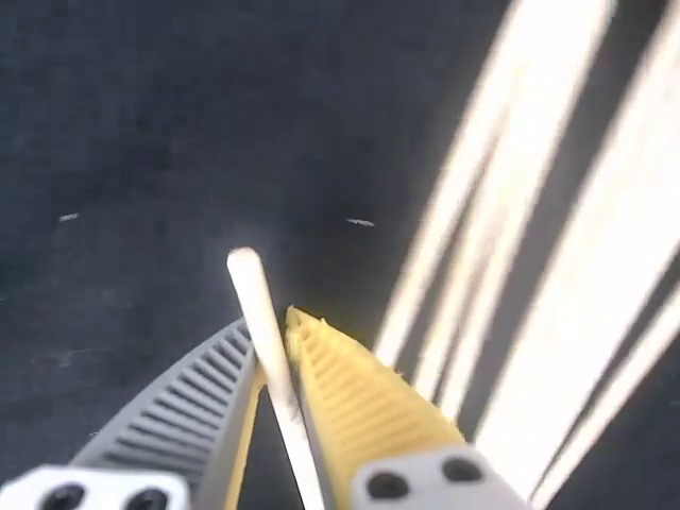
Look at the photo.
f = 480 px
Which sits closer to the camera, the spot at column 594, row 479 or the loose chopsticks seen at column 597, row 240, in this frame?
The loose chopsticks seen at column 597, row 240

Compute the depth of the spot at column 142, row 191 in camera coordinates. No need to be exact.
About 13 centimeters

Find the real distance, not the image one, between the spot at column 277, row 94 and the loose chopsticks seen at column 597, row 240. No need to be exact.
About 10 centimeters

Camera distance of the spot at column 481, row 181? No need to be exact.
About 13 centimeters

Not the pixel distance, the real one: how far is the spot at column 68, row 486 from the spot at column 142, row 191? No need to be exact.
About 8 centimeters

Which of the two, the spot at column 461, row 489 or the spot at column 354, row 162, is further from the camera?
The spot at column 354, row 162

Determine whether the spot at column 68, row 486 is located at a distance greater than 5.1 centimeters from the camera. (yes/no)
Yes

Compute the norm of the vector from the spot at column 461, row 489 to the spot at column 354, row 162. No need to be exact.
About 8 centimeters

